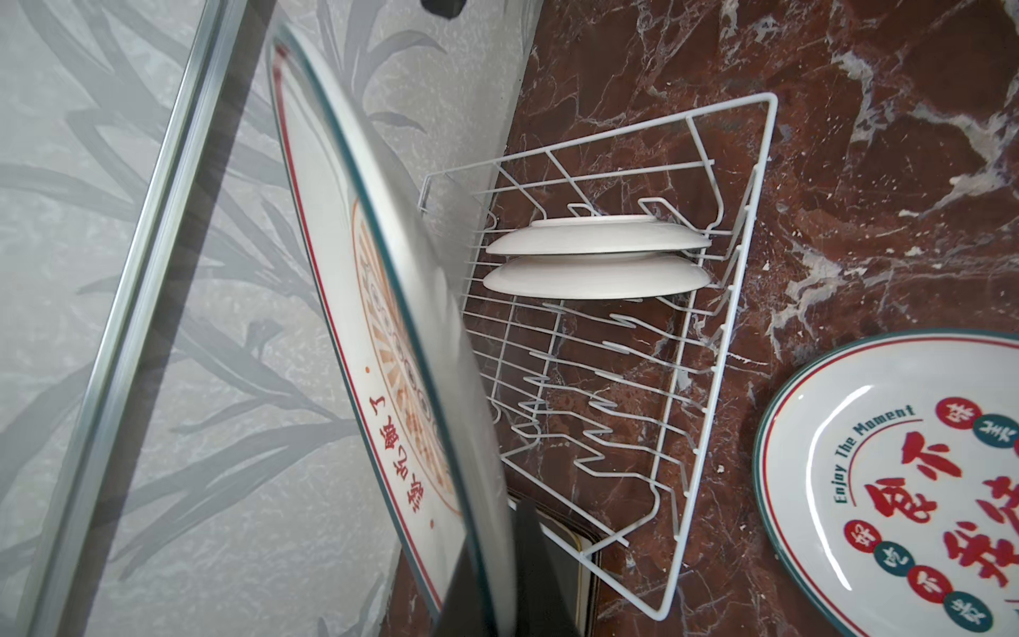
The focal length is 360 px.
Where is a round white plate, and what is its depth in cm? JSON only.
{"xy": [610, 233], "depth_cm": 25.7}
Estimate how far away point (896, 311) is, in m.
0.259
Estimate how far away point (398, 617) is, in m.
0.572
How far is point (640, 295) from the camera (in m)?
0.246
